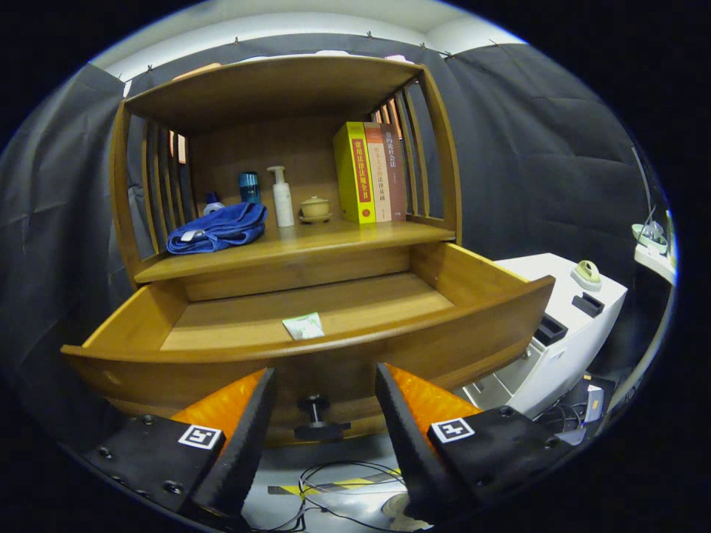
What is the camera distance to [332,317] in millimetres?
367

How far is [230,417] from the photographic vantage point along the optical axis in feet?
0.246

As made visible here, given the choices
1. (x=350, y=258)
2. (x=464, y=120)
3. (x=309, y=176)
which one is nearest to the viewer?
(x=350, y=258)

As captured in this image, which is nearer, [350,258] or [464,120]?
[350,258]

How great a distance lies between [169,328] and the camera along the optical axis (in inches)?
12.28

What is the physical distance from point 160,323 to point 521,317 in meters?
0.486

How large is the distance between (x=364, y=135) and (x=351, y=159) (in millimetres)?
75

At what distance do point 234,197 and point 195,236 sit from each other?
0.901 ft

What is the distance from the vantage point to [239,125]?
1.731 feet

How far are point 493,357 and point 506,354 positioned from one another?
0.063 feet

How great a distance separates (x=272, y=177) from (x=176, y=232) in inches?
12.83

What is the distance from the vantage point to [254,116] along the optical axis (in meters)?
0.497

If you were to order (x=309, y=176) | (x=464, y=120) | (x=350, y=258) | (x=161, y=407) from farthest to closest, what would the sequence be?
1. (x=464, y=120)
2. (x=309, y=176)
3. (x=350, y=258)
4. (x=161, y=407)

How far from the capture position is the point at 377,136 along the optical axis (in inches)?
19.12

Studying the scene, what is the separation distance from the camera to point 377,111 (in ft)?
1.852

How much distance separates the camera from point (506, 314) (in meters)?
0.179

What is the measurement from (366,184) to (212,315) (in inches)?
17.43

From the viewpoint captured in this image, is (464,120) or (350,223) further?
(464,120)

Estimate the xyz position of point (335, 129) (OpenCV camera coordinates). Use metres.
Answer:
(-0.044, -0.459, 0.603)

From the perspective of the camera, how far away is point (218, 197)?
0.578 m

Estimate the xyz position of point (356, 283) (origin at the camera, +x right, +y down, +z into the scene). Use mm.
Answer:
(3, 39, 481)

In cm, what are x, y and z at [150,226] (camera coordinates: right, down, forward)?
(-39.5, -9.9, 34.5)

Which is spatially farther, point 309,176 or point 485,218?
point 485,218
